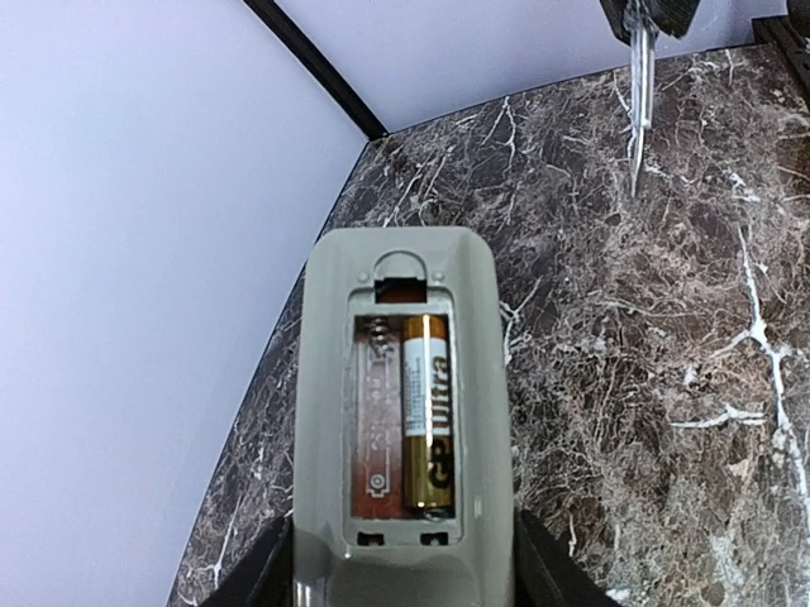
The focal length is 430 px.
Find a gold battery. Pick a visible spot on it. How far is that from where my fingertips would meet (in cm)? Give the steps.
Where the fingertips would meet: pixel (405, 534), depth ≈ 9.2 cm
Gold battery: pixel (428, 467), depth ≈ 8.5 cm
Forward = object depth − fingertip depth = 8.5 − 9.2 = -0.7 cm
Right of the fingertips ≈ 0.4 cm
Down from the fingertips ≈ -2.1 cm
Total distance = √(forward² + right² + down²) = √((-0.7)² + 0.4² + (-2.1)²) = 2.2 cm
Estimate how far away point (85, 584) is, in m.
0.39
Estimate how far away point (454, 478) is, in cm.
8.5
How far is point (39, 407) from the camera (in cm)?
39.3
